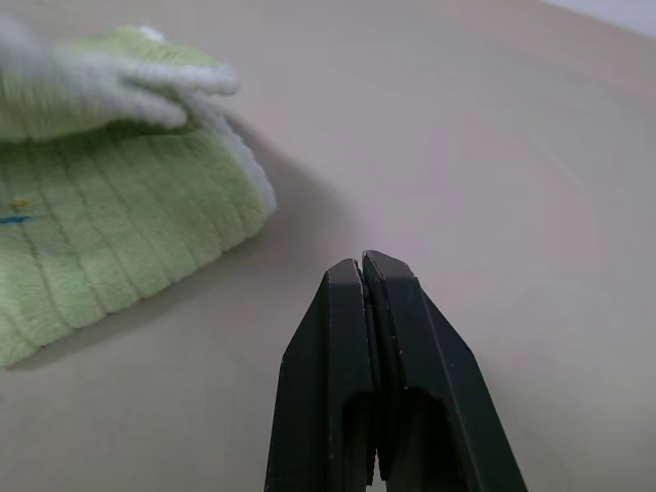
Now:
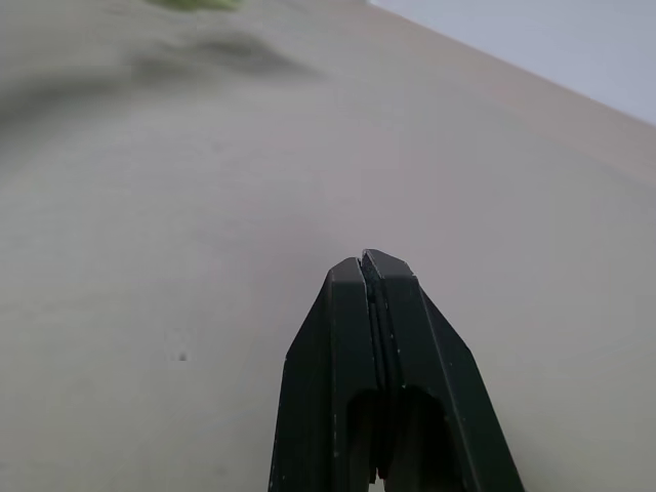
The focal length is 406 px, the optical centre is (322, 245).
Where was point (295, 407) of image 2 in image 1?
on the gripper
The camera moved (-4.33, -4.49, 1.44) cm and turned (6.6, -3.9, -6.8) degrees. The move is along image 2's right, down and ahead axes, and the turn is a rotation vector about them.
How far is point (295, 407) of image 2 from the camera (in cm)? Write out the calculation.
Match in image 1: it moves with the camera, so can't triangulate
Estimated depth ≈ 5.8 cm
